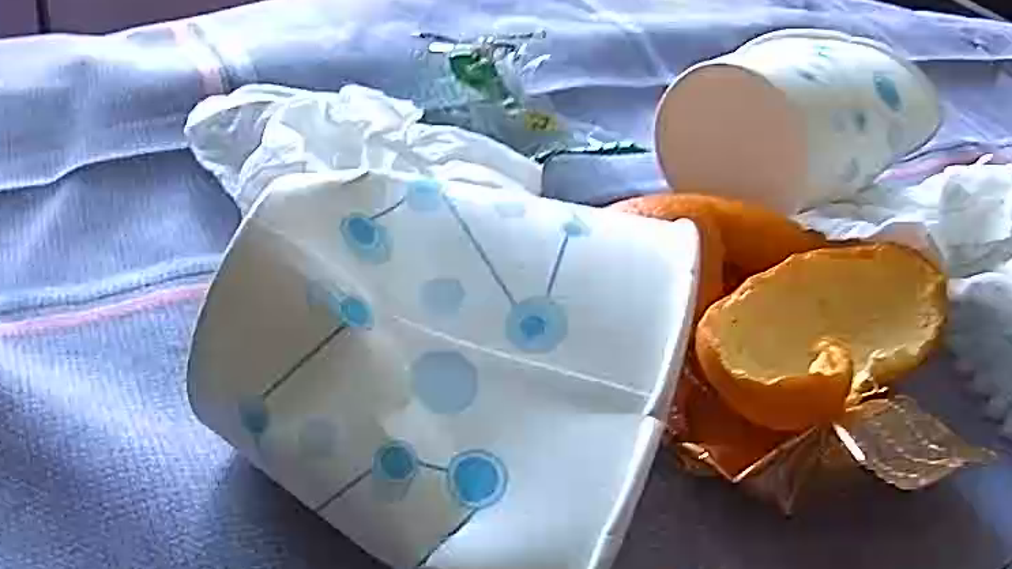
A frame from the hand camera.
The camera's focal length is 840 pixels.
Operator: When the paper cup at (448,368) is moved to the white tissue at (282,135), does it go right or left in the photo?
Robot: Left
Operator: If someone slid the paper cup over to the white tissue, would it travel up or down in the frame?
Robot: Up
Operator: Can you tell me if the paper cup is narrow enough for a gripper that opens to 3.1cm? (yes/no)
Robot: No
